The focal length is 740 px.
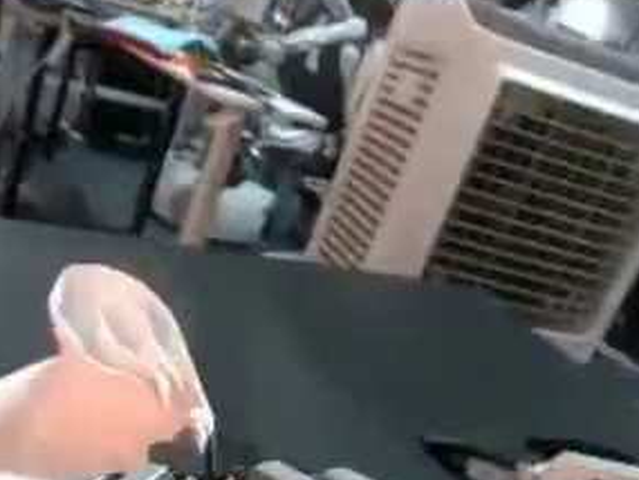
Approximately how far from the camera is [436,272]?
62.05 inches

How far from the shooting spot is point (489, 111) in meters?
1.451

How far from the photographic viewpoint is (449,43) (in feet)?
4.961

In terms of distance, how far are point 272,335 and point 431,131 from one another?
989mm

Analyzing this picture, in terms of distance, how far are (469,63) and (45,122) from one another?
114.23 inches

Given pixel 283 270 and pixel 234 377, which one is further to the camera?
pixel 283 270

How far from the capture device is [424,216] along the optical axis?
1542 mm

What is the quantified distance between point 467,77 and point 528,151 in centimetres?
18.2

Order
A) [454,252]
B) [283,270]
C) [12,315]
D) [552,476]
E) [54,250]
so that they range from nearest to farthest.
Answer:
[552,476]
[12,315]
[54,250]
[283,270]
[454,252]

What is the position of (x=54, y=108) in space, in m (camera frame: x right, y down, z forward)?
(-1.303, -0.653, 3.507)

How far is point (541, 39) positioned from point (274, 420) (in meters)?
1.339

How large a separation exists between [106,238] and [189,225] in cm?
137.5

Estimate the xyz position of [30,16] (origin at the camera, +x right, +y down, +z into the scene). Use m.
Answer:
(-0.908, -0.707, 2.231)

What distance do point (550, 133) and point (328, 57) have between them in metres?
1.659

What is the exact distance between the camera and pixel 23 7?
227.1 cm

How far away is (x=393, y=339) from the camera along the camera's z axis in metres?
0.702

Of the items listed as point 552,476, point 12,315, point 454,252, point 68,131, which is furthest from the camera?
point 68,131

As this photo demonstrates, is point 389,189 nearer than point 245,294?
No

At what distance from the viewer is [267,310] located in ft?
2.148

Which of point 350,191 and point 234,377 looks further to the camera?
point 350,191

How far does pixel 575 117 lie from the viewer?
1513 millimetres

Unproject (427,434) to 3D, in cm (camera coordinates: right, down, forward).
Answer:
(7.5, 14.2, 56.1)

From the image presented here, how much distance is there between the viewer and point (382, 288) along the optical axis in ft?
2.701
